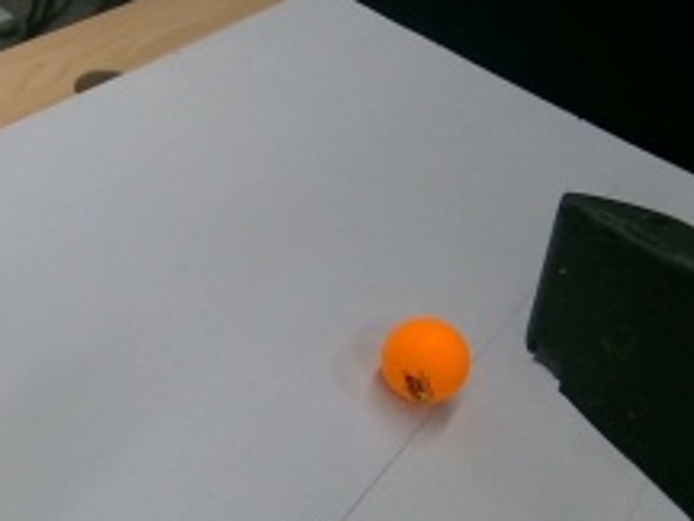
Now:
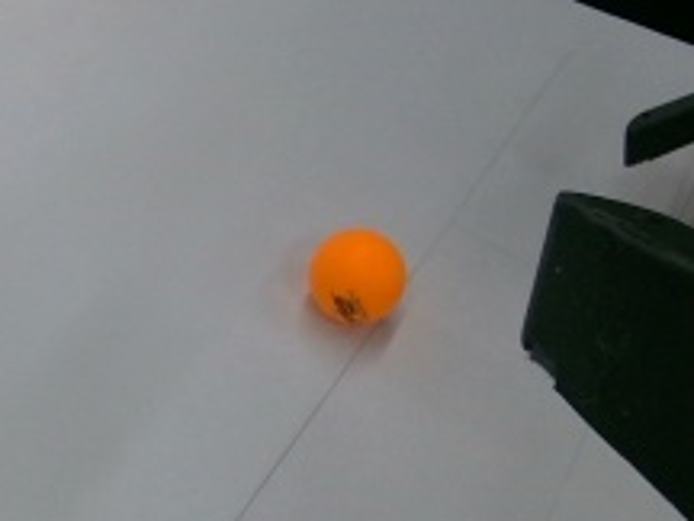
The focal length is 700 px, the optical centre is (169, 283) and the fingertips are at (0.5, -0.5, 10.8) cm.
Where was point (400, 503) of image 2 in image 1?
out of view
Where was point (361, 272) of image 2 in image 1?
[431, 354]
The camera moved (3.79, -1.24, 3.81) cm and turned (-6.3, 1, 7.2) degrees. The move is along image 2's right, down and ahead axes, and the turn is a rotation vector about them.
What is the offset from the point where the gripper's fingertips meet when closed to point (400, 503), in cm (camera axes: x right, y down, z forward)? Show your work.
In image 1: out of view, so can't triangulate
Depth ≈ 26.0 cm
Right of the camera = (x - centre x) × depth / focal length = (400 - 169) × 26.0 / 700 = 8.6 cm
Down from the camera = (y - centre y) × depth / focal length = (503 - 283) × 26.0 / 700 = 8.2 cm
Offset = (right, down, depth) - fingertips = (8.6, 8.2, 26.0) - (0.5, -0.5, 10.8) = (8.1, 8.7, 15.2) cm
If I closed now, would that point be between the fingertips? no
